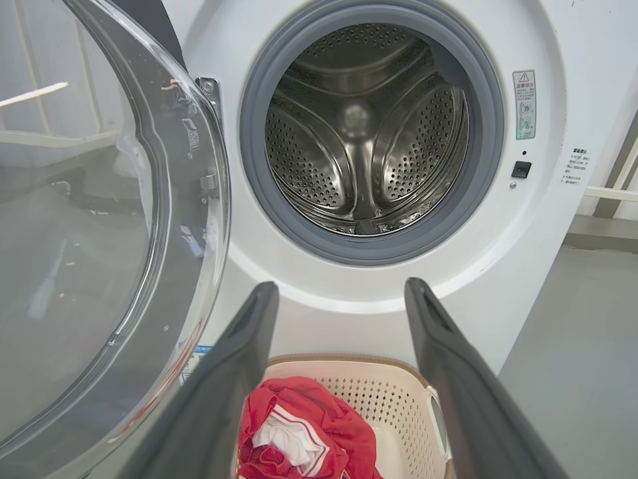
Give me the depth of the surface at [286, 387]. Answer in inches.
18.5 inches
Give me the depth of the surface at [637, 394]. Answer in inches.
24.1 inches
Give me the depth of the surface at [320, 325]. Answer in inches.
20.0 inches
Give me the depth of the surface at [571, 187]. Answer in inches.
15.0 inches
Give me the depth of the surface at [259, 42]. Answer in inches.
13.5 inches
